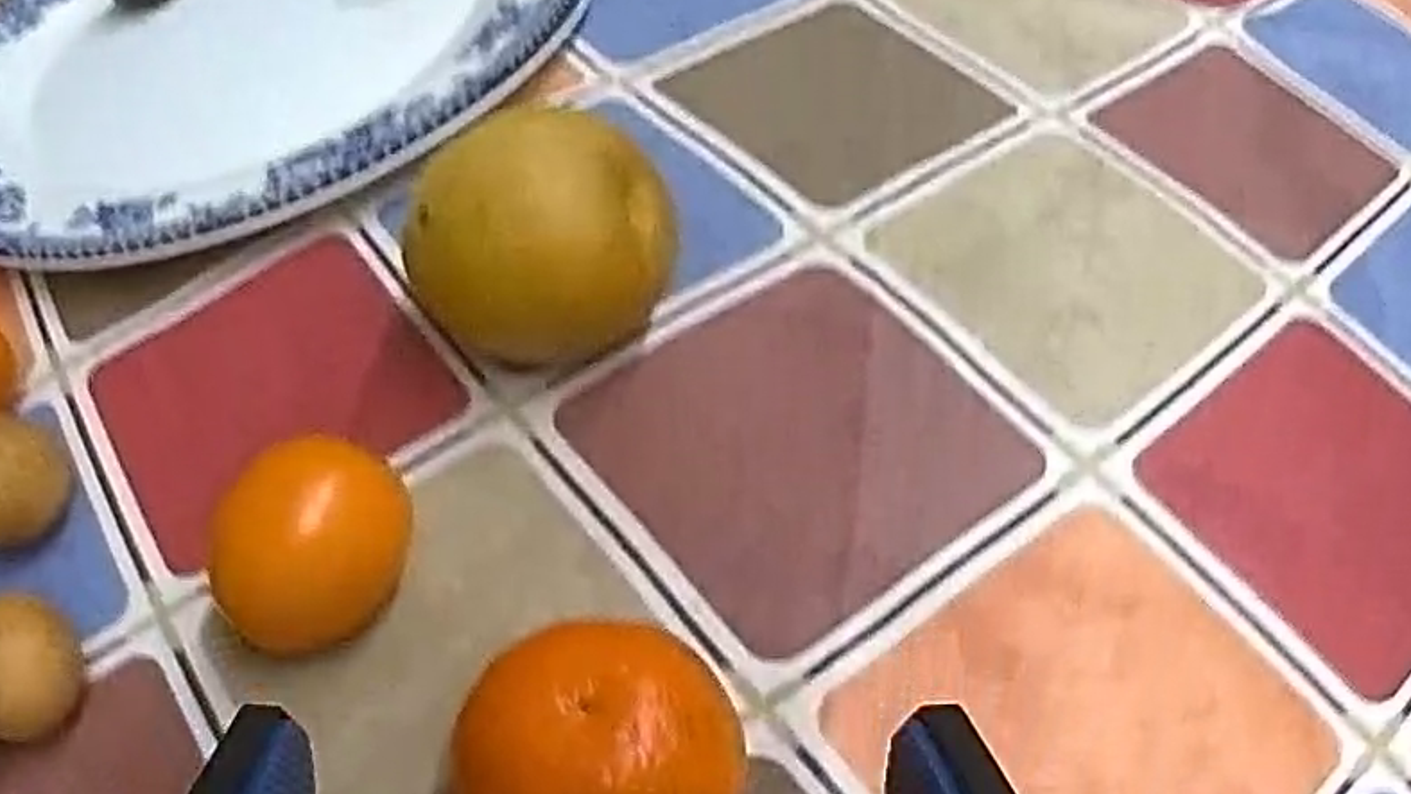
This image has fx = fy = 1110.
Since the large yellow pear won't move, the blue-rimmed white plate near (155, 162) must go to the right in the image to meet it.
Distance to the camera of the large yellow pear, compared with the blue-rimmed white plate near (155, 162): closer.
